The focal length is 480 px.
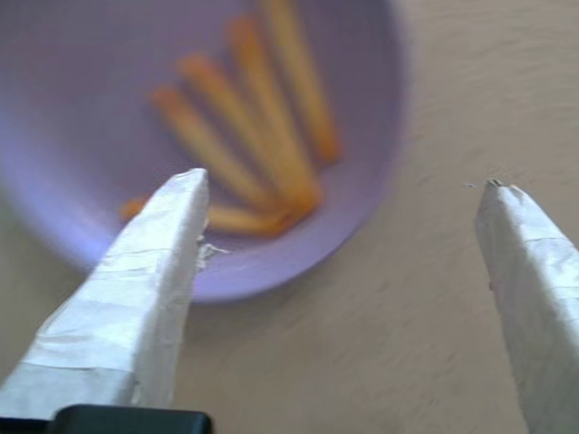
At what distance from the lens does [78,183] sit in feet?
0.812

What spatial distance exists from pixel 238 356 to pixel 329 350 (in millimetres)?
53

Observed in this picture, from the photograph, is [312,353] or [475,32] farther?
[312,353]

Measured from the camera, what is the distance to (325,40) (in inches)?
8.56

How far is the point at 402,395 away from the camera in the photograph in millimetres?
279

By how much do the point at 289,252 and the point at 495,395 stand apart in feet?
0.489

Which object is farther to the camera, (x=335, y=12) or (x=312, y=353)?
(x=312, y=353)

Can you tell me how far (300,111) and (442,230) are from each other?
0.313 feet

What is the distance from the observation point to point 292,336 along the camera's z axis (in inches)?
10.79

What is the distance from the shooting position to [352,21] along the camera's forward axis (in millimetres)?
211

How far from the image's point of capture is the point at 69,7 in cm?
21.8

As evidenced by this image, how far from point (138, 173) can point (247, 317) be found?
99 mm

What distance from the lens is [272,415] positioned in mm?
288

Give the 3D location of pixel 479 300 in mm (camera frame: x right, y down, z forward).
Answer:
(102, 45, 255)

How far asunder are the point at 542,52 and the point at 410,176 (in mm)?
81

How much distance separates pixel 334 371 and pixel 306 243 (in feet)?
0.286

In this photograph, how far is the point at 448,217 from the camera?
243 millimetres

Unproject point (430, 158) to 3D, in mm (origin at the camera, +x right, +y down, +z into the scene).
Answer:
(70, -29, 236)

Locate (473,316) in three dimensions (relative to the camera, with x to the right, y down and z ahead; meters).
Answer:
(0.100, 0.054, 0.258)

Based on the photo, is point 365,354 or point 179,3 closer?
point 179,3

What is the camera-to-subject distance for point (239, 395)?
287 mm
